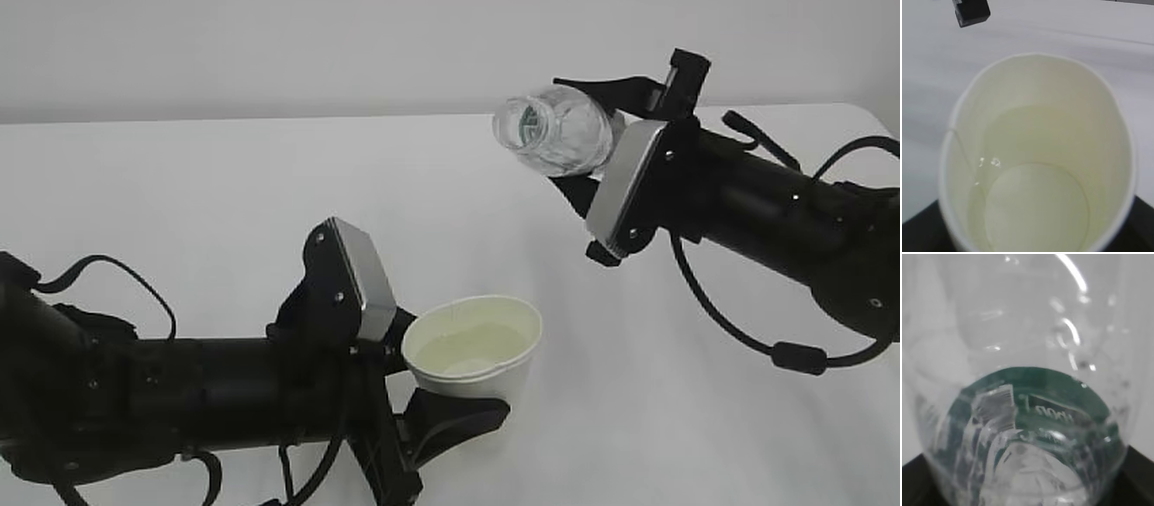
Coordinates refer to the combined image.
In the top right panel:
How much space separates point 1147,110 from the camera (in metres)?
0.271

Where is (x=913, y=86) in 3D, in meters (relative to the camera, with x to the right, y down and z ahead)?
(-0.135, -0.046, 0.307)

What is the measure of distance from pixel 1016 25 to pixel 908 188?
32.1cm

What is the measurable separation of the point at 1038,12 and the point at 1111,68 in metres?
0.213

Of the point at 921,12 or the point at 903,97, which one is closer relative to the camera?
the point at 903,97

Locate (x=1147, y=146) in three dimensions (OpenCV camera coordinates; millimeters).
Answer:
(109, 18, 236)

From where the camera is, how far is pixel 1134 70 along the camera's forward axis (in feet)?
1.068

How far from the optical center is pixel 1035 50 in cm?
36.8

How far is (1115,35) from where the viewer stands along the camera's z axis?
39.7 centimetres

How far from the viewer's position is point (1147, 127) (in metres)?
0.253

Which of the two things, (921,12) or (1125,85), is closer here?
(1125,85)

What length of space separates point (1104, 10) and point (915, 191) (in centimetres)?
43.8

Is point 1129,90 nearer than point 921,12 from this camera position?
Yes

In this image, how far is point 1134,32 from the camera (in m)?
0.402

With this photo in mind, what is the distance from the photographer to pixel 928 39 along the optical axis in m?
0.395

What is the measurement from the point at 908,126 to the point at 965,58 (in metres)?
0.134

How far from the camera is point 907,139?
24.6cm
